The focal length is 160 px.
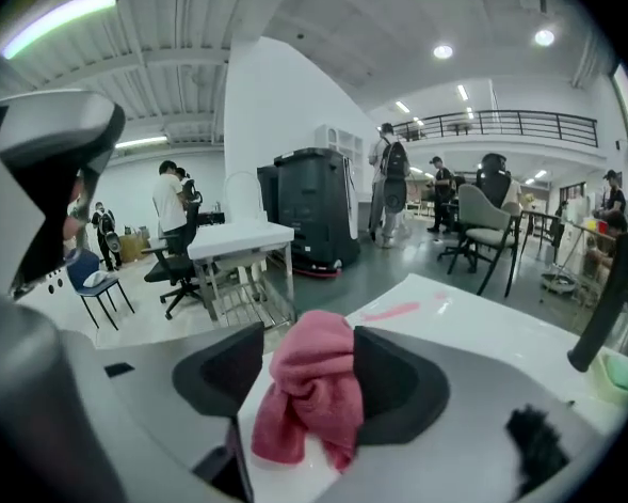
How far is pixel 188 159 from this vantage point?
3.035 meters

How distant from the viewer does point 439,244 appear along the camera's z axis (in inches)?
84.44

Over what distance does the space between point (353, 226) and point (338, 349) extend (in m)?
1.416

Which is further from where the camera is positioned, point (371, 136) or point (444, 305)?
point (371, 136)

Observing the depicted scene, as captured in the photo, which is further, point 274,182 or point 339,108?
point 339,108

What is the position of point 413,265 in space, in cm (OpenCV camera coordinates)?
(99.4, 14.3, 147.1)

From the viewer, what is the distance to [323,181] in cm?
110.8

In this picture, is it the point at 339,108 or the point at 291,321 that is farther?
the point at 339,108

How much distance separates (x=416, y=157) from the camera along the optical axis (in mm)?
4613

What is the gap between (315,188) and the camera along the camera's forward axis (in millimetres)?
1121

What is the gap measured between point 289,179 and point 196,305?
1.510m

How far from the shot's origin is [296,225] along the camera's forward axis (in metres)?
1.284

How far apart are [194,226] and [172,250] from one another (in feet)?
1.840

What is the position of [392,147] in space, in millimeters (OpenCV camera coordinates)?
(947, -1222, 1601)

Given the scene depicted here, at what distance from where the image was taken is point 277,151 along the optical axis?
1876 mm

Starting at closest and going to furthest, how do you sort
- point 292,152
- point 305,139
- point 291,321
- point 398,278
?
point 291,321 < point 292,152 < point 398,278 < point 305,139

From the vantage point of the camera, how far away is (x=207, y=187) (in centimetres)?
346.1

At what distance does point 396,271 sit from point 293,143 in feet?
6.935

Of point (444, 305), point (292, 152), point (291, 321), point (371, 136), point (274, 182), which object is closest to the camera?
point (444, 305)

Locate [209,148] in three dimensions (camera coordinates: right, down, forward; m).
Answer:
(-2.600, -2.554, 3.140)

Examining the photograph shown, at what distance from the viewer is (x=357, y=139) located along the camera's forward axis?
256.7cm

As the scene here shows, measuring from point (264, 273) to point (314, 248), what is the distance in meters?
0.525

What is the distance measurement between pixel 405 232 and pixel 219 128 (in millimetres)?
4318
